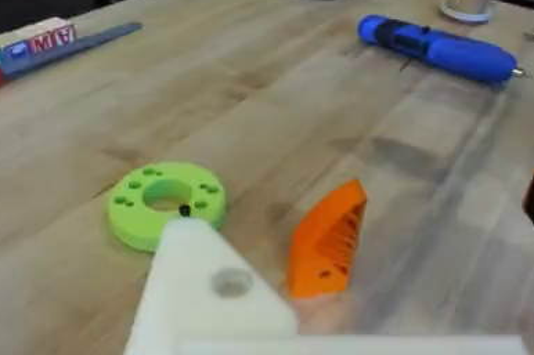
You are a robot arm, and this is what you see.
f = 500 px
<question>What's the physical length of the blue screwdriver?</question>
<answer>22.0 cm</answer>
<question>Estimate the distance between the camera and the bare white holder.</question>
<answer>10.3 cm</answer>
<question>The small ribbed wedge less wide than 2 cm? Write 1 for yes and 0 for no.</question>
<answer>0</answer>
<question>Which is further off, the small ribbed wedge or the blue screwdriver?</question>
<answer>The blue screwdriver</answer>
